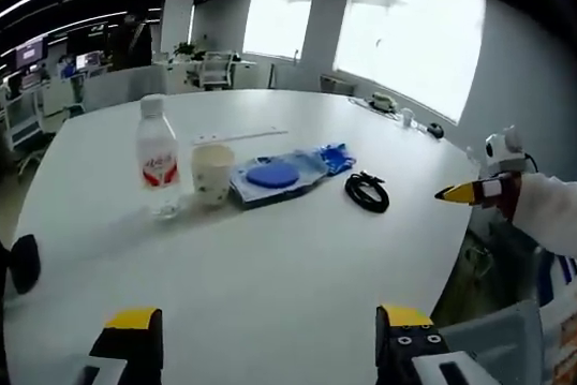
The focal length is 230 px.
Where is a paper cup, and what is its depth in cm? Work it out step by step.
Pixel: (211, 174)
Edges: (192, 173), (230, 173)
Size in pixels = 230 - 192 = 38 px
Real size ~ 5.6 cm
Depth = focal length * real size / size in pixels = 230 * 5.6 / 38 = 33.9 cm
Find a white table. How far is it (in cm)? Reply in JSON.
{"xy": [274, 278], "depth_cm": 27.1}
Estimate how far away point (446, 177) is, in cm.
68.5
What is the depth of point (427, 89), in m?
1.69
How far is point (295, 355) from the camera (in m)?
0.20
